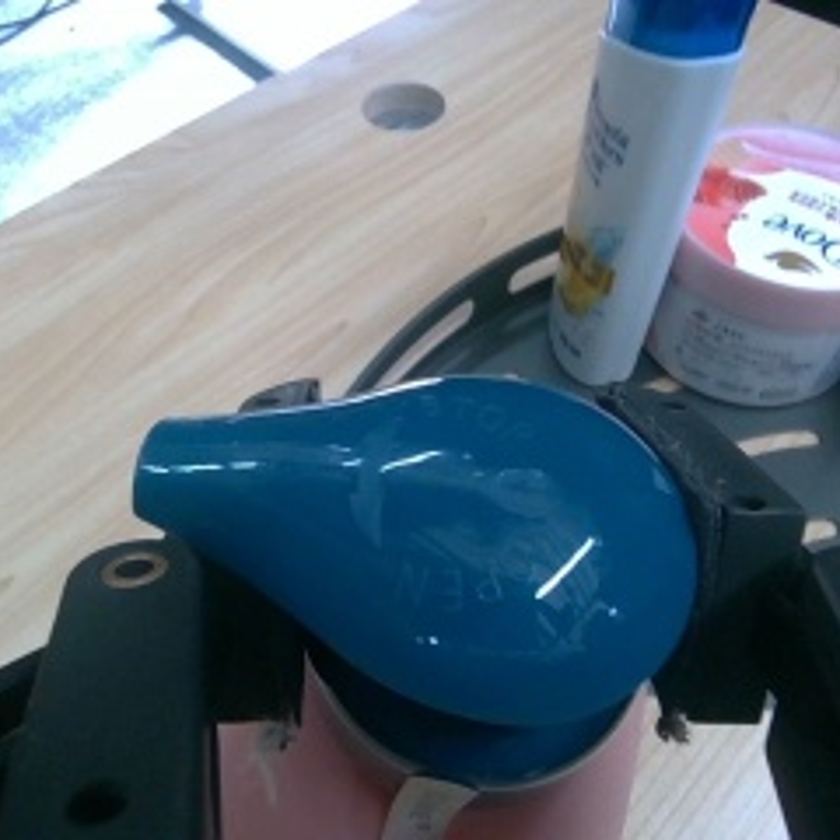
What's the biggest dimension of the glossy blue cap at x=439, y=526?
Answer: 5.8 centimetres
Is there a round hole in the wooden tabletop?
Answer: Yes, there is a round hole in the tabletop.
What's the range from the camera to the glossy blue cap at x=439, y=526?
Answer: 7.3 centimetres
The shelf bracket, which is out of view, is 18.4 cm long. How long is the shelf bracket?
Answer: The shelf bracket is 18.4 cm long.
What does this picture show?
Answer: A black gripper holds a bottle by its glossy blue pump top over a wooden table, with a white bottle and a pink tub in a dark tray behind it.
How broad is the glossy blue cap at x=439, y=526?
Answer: 3.2 centimetres
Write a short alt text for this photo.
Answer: A gripper grasping a blue pump-top bottle beside a tray of toiletries.
